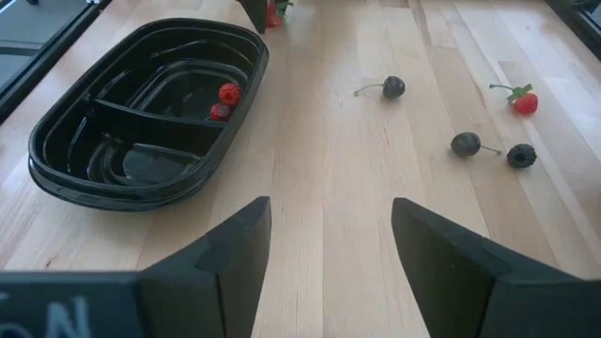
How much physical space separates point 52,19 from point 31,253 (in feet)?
6.736

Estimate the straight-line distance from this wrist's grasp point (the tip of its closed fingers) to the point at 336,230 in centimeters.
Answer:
15.2

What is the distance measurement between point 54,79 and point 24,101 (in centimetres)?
4.2

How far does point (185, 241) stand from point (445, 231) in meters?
0.216

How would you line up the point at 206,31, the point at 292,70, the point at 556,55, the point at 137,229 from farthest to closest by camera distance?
1. the point at 556,55
2. the point at 292,70
3. the point at 206,31
4. the point at 137,229

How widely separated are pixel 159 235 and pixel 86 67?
0.266 metres

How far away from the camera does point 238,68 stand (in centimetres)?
35.2

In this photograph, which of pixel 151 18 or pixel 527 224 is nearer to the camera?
pixel 527 224

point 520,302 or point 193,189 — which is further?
point 193,189

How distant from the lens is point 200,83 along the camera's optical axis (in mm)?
355

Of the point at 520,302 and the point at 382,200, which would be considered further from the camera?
the point at 382,200

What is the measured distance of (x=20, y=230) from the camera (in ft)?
0.802

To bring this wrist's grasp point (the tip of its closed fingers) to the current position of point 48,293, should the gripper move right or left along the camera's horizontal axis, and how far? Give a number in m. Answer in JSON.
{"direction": "left", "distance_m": 0.040}

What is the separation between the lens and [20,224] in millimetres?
247

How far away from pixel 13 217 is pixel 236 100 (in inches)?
8.53

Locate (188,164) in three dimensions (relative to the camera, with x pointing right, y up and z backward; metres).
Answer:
(-0.104, 0.005, -0.280)

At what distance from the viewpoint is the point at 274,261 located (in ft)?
0.780

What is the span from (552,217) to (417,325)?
0.170m

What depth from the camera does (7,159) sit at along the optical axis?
11.25 inches

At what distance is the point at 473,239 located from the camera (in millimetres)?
73

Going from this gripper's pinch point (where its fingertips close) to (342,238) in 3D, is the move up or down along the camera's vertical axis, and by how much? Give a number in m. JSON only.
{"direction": "down", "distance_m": 0.038}

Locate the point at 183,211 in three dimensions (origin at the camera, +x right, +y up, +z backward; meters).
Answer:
(-0.101, -0.036, -0.260)

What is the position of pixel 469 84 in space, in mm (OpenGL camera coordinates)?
(213, 109, -382)

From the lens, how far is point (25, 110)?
32.5 centimetres

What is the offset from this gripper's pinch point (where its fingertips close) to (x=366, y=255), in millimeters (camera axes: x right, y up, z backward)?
(42, -50, -134)

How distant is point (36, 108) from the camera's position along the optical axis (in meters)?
0.328

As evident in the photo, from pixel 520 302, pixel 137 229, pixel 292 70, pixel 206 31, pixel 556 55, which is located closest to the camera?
pixel 520 302
